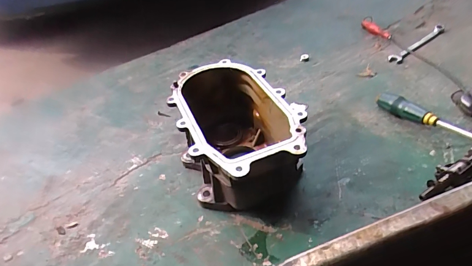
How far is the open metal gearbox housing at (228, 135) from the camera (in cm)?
56.3
